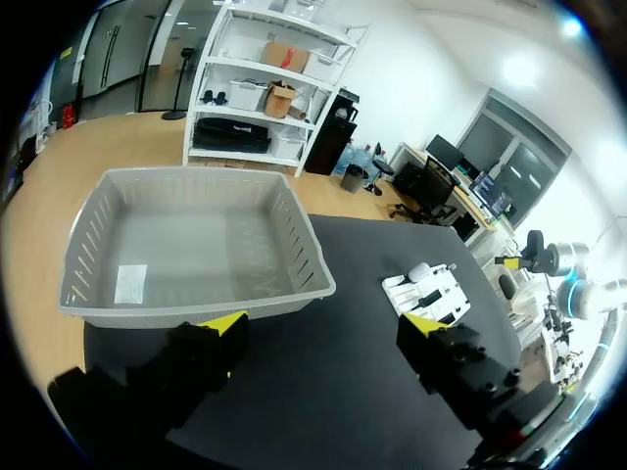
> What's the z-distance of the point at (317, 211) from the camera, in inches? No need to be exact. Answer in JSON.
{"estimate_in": 71}
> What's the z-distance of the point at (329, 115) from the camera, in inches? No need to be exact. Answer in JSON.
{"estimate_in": 73}
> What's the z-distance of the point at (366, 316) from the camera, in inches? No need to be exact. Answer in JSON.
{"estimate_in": 12}
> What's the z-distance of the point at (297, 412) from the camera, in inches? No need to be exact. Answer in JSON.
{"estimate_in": 7}
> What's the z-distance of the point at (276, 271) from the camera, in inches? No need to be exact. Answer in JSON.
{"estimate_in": 12}
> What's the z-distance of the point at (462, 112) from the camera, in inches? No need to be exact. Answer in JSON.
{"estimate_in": 91}
